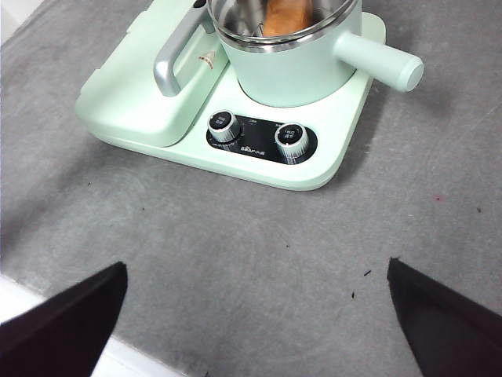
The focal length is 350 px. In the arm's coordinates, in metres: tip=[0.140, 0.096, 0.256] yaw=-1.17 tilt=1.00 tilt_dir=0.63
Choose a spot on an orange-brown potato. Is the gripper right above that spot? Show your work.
Orange-brown potato: at (288, 16)
Spot straight below the gripper: (345, 367)
Offset right in the picture ≈ -0.001 m
Offset up in the picture ≈ 0.306 m
Picture right, in the arm's axes = (cos(yaw), sin(yaw)) = (cos(-1.17), sin(-1.17)) = (0.390, -0.921)
Picture up, in the arm's axes = (-sin(yaw), cos(yaw)) = (0.921, 0.390)
Move = offset right × picture right + offset up × picture up = -0.001 × (0.390, -0.921) + 0.306 × (0.921, 0.390) = (0.281, 0.120) m
Target = tip + move = (0.140, 0.096) + (0.281, 0.120) = (0.421, 0.216) m
Distance to move = √(0.281² + 0.120²) = 0.306 m
Lined up (within 0.02 m)? 0.306 ≥ 0.02, so no
